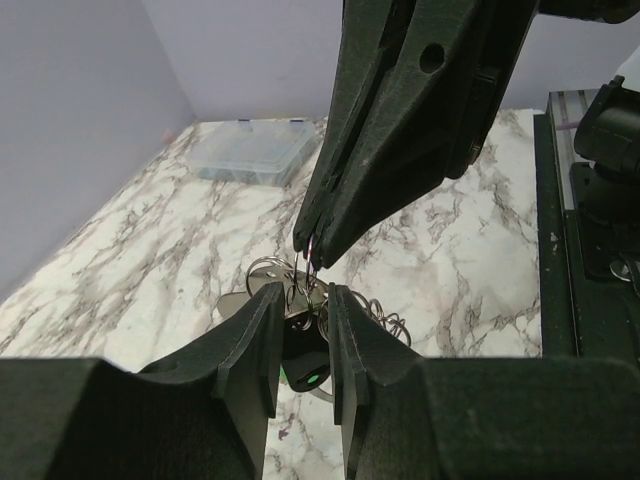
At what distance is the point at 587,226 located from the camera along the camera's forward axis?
0.430 metres

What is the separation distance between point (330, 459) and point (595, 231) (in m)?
0.364

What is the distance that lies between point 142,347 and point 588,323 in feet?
1.535

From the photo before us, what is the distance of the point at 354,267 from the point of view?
0.472 meters

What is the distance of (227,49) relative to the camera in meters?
0.778

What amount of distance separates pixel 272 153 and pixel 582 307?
476mm

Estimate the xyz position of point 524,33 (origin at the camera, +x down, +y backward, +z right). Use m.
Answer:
(-0.079, -0.146, 0.076)

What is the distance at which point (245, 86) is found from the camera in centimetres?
82.5

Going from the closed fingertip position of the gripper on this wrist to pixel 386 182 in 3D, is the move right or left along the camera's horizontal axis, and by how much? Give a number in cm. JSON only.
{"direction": "right", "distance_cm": 3.2}

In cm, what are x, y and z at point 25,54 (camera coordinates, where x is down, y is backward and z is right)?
(-28.5, -58.1, -44.6)

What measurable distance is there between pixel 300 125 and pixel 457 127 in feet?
1.825

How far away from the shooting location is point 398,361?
0.254 feet

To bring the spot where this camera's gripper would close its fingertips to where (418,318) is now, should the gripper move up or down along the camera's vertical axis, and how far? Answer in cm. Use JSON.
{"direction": "down", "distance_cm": 5.7}

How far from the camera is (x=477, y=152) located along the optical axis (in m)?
0.180

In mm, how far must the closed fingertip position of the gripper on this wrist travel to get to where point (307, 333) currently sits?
17

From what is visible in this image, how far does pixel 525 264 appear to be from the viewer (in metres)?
0.423

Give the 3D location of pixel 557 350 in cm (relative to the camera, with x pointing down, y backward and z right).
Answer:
(9.6, -35.3, 21.3)

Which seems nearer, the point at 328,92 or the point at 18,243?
the point at 18,243

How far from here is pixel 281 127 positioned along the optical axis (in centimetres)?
69.1

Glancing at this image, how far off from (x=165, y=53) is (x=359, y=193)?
33.90 inches

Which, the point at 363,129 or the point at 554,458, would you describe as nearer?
the point at 554,458

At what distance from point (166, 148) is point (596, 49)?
79.4 centimetres

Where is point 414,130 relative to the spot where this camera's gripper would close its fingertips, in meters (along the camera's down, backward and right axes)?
(-0.065, -0.009, 0.044)

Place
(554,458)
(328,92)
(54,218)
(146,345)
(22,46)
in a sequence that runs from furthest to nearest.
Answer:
(328,92) → (54,218) → (22,46) → (146,345) → (554,458)

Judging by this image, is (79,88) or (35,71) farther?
(79,88)

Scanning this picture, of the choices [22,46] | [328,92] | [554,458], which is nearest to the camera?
[554,458]

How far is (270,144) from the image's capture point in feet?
2.161
